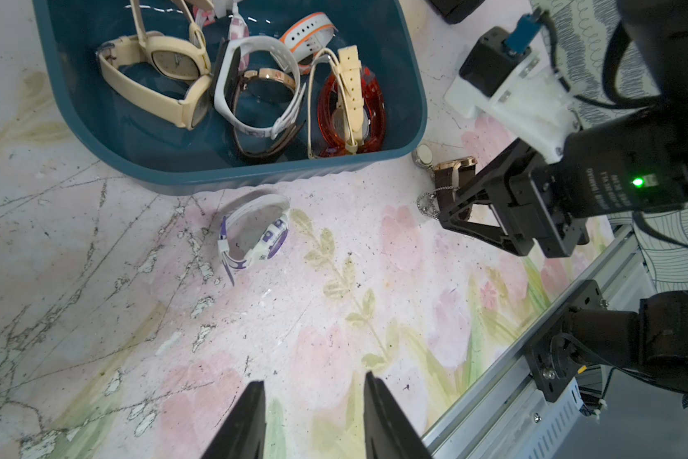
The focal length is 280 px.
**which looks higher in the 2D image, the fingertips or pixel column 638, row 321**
In the 2D image, pixel column 638, row 321 appears higher than the fingertips.

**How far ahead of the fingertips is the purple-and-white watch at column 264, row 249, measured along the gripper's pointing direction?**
The purple-and-white watch at column 264, row 249 is 110 mm ahead.

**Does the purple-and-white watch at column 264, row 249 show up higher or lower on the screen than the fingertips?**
In the image, the purple-and-white watch at column 264, row 249 appears higher than the fingertips.

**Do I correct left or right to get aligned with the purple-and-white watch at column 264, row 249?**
Left.

